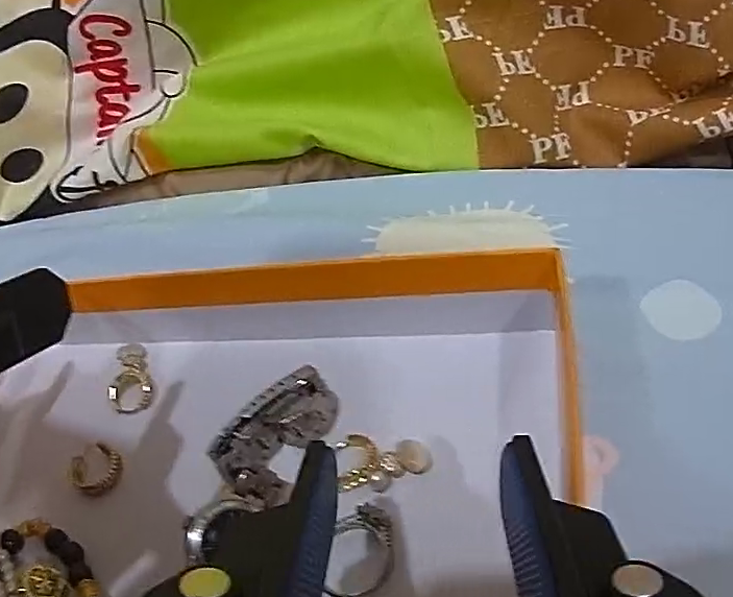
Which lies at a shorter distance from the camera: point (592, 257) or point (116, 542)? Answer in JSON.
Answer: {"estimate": "point (116, 542)"}
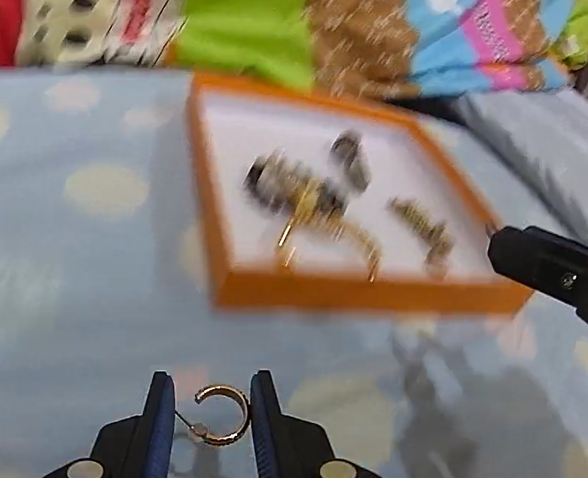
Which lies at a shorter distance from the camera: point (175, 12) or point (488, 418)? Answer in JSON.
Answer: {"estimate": "point (488, 418)"}
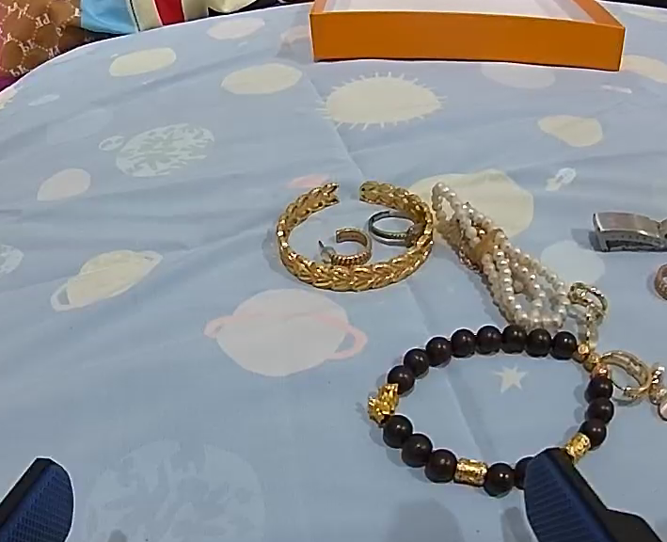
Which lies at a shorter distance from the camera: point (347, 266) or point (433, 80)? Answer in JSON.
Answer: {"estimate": "point (347, 266)"}
